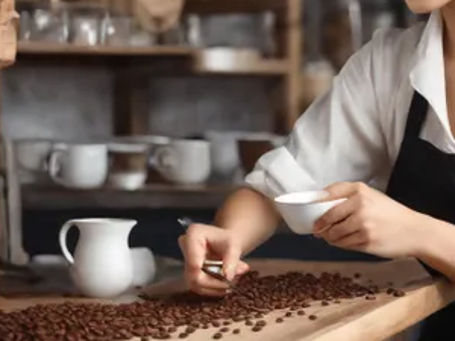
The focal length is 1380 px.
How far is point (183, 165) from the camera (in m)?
3.709
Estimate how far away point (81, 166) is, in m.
3.475
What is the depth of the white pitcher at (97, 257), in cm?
211.1
